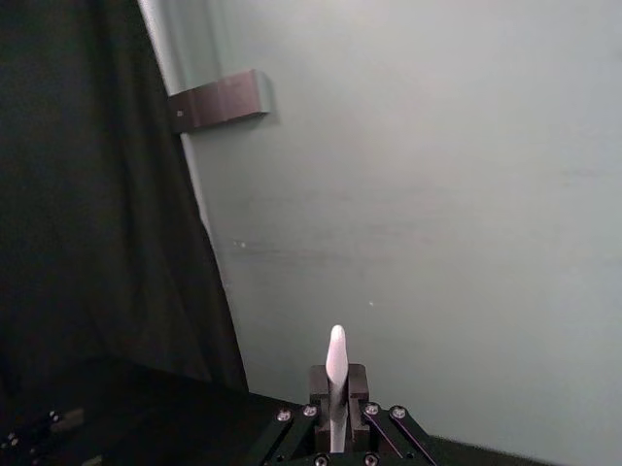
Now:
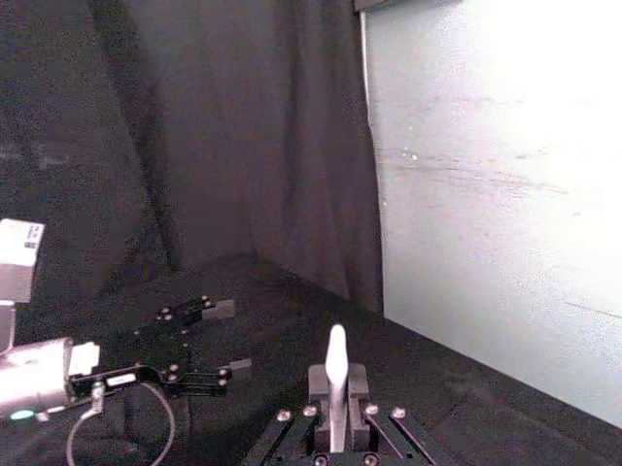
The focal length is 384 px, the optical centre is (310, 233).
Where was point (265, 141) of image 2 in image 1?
[105, 249]
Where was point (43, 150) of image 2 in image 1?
out of view
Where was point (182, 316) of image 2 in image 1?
[29, 437]
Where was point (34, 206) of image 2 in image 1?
out of view
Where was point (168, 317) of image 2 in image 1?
[14, 442]
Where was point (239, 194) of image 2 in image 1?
[84, 302]
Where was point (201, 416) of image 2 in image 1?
out of view
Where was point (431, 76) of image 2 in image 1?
[244, 181]
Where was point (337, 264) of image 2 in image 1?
[194, 348]
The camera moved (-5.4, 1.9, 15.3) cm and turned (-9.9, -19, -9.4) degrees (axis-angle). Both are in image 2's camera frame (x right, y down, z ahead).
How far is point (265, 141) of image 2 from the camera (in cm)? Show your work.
Same point in image 1: (105, 249)
Lens distortion: small
With the camera's turn undone = (105, 249) rotated by (9.9, 19, 9.4) degrees = (252, 163)
Disparity in y = 163 - 141 = 22 px
Pixels from centre = 163 - 233 = -70 px
Depth = (focal length * move down - pixels from centre * move ahead) / disparity = (384 * 1.9 - (-70) * 15.3) / 22 = (729.6 - (-1071)) / 22 = 1800.6 / 22 = 81.8 cm
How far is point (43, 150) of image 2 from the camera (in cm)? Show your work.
Same point in image 1: out of view, so can't triangulate
Depth: about 63.6 cm
